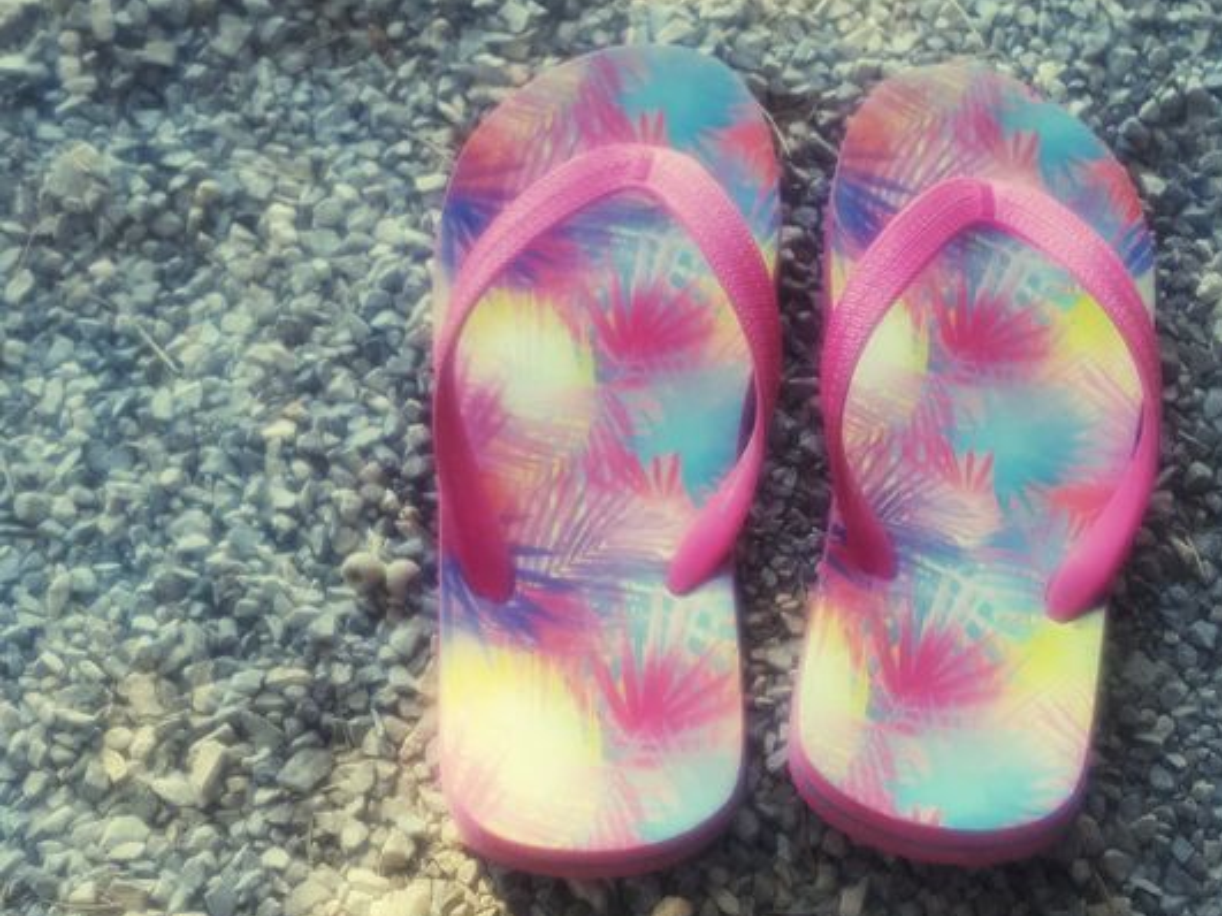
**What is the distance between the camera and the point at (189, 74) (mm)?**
881 mm.

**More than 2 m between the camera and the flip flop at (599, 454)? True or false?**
False.

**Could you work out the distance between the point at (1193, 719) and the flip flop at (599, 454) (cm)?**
18.4 cm.

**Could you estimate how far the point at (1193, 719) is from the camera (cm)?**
77.8 cm.

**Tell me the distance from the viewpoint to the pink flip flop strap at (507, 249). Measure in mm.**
783 mm.

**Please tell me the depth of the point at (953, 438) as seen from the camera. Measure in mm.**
812 mm.

